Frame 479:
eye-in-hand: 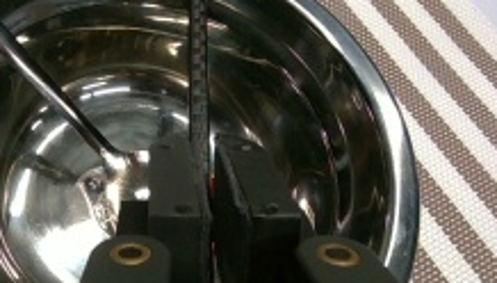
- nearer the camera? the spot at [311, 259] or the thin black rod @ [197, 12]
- the spot at [311, 259]
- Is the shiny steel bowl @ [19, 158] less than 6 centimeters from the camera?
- no
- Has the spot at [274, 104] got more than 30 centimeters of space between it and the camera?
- no
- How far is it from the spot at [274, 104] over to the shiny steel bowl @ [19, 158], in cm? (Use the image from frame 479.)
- ~8.4 centimeters
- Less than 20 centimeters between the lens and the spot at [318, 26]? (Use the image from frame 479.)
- yes
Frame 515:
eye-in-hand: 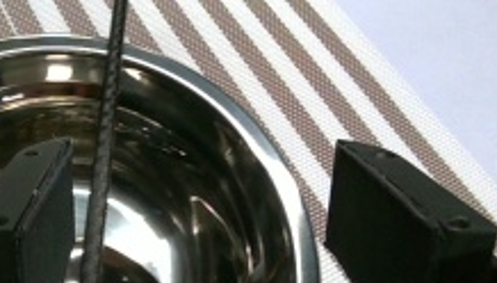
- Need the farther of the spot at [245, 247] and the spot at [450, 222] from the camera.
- the spot at [245, 247]
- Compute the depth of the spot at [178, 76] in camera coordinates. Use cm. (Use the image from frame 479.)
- ~17.0 centimeters
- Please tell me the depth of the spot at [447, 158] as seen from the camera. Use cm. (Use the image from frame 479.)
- ~20.8 centimeters
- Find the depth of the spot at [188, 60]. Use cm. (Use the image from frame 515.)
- ~23.0 centimeters
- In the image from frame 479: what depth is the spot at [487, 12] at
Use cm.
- ~25.5 centimeters
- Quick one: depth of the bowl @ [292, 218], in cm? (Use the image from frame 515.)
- ~14.5 centimeters
